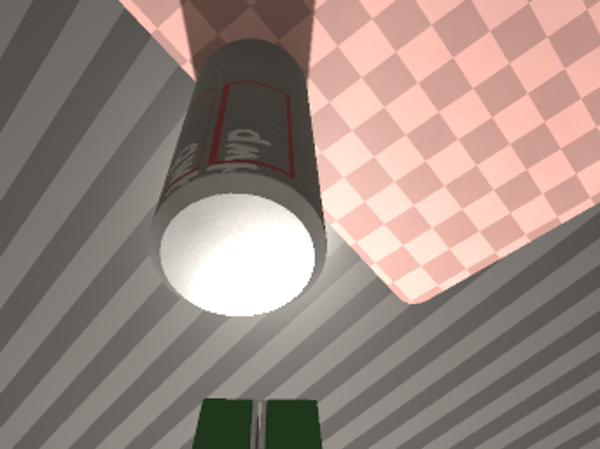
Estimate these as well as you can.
How much farther into the scene does the surface at 324,407 lie than the surface at 385,187 in centimetres? Round it. Leave out the unit. 10
is the can seen at 242,187 closer than 8 cm to the camera No
Would the surface at 62,437 be farther from the viewpoint than the surface at 91,7? Yes
